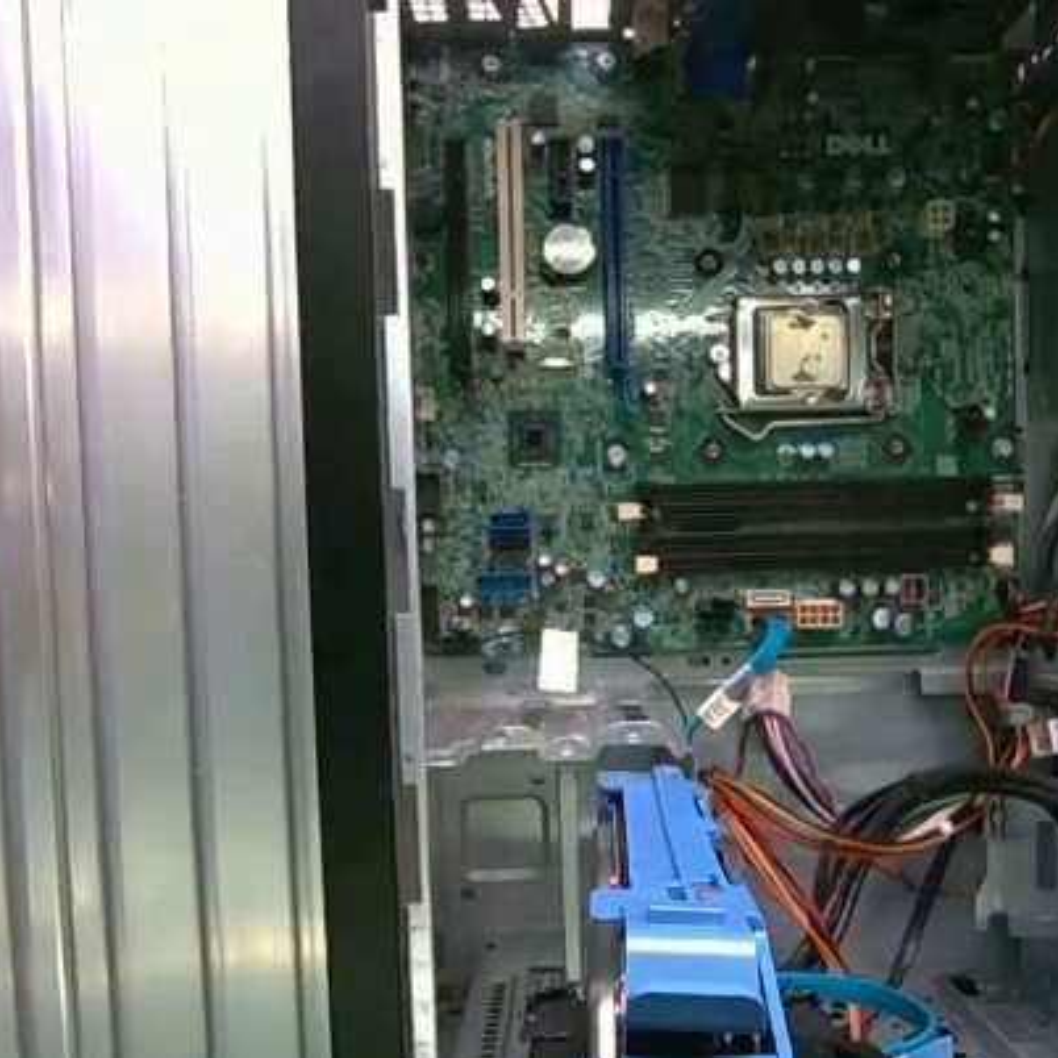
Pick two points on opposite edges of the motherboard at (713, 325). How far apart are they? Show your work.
Real size ≈ 22.5 cm
Edges: (707, 69), (721, 646)
Size in the image = √((721 - 707)² + (646 - 69)²) = 577 px
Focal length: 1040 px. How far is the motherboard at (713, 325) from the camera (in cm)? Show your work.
Distance from the camera = focal length · real size / size in the image = 1040 · 22.5 / 577 = 40.6 cm
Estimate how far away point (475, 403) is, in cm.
41.2
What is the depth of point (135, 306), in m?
0.425
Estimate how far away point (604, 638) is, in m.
0.420
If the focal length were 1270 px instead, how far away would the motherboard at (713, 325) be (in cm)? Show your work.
Distance from the camera = focal length · real size / size in the image = 1270 · 22.5 / 577 = 49.5 cm
